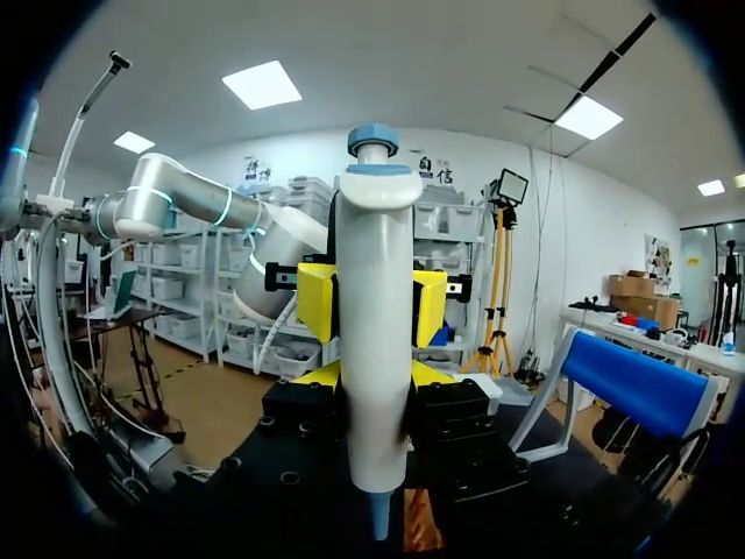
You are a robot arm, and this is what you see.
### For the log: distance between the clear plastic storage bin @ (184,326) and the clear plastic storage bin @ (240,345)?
About 88.9 centimetres apart.

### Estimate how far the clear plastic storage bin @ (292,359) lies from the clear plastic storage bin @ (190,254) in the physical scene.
Just about 150.5 centimetres.

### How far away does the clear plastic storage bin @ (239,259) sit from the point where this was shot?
199.0 centimetres.

